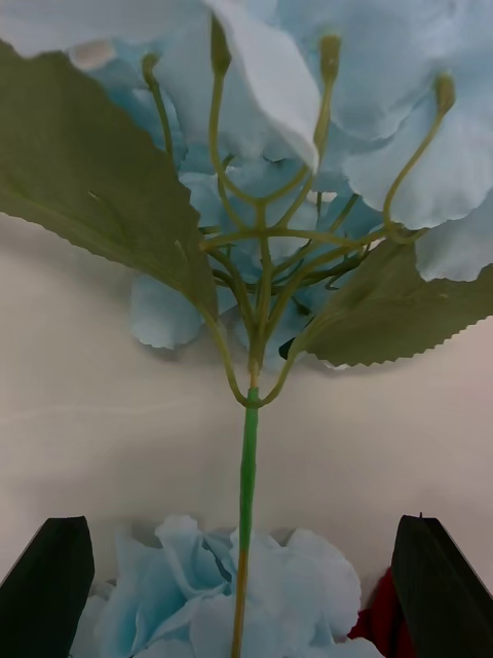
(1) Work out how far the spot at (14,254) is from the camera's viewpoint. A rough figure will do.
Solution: 16 cm
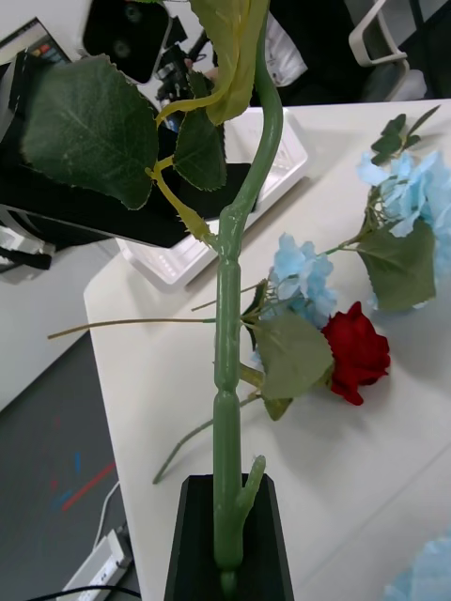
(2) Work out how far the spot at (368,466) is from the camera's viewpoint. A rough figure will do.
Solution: 31 cm
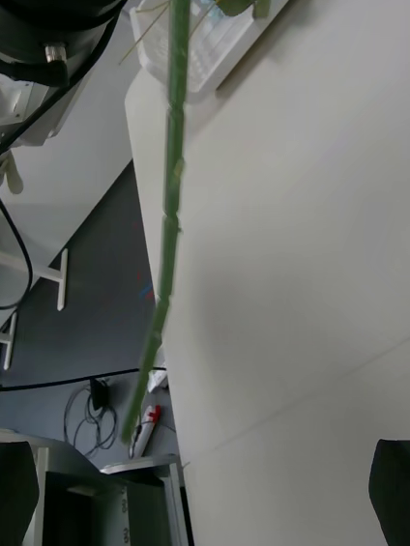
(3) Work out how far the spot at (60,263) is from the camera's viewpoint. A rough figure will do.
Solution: 312 cm
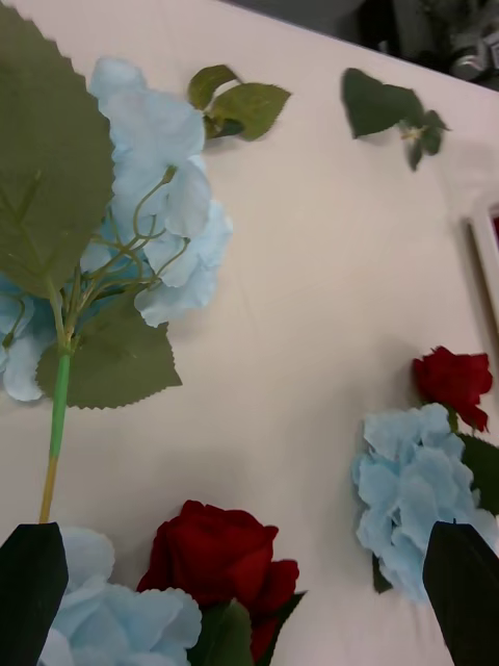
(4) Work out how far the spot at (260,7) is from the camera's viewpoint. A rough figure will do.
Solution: 151 cm
